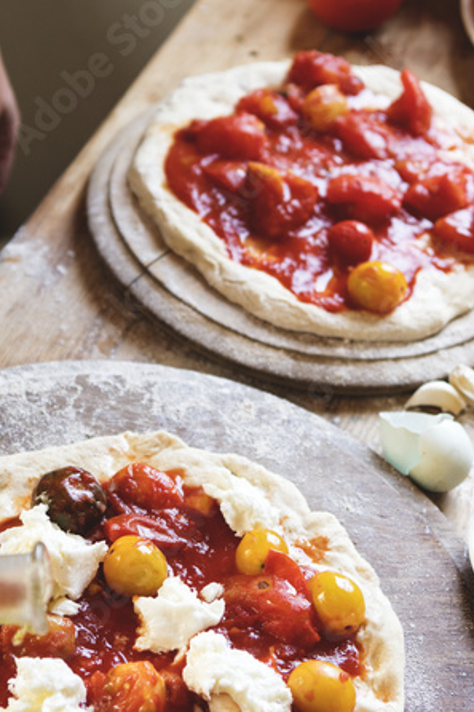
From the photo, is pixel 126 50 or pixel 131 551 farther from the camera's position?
pixel 126 50

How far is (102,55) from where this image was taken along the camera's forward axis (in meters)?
4.36

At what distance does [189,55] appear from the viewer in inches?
109

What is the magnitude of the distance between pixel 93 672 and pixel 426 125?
4.70 ft

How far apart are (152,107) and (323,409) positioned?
0.80 metres

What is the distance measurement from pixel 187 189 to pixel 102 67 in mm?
2170

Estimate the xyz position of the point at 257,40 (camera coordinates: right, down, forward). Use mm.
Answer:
(46, -711, 2823)

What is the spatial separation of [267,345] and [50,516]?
0.58m

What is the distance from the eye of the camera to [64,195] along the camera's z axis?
2.40 meters

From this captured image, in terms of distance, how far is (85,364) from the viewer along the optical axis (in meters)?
2.04

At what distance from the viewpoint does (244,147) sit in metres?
2.42

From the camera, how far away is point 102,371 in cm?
203

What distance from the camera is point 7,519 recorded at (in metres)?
1.76

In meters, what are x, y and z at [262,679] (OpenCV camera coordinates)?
(0.03, 0.42, 1.59)

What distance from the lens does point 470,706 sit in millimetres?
1710

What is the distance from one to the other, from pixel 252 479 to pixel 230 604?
0.22 meters

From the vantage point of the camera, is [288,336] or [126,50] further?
[126,50]

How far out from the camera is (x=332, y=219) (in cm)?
240

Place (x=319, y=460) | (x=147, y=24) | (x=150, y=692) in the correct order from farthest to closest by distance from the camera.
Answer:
(x=147, y=24) → (x=319, y=460) → (x=150, y=692)

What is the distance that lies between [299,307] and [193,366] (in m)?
0.21

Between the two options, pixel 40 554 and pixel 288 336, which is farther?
pixel 288 336

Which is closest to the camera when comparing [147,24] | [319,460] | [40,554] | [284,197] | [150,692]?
[40,554]

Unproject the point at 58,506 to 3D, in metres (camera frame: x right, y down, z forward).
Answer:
(-0.25, 0.21, 1.75)
